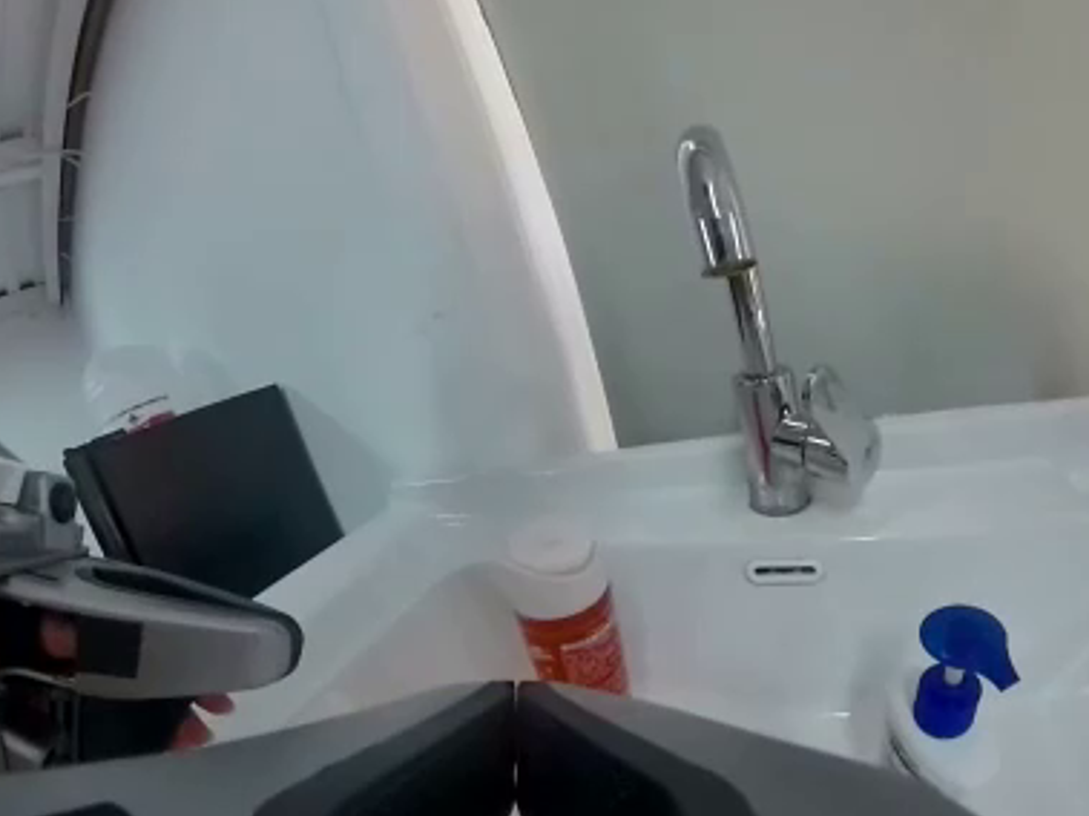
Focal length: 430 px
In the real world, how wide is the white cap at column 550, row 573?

52 millimetres.

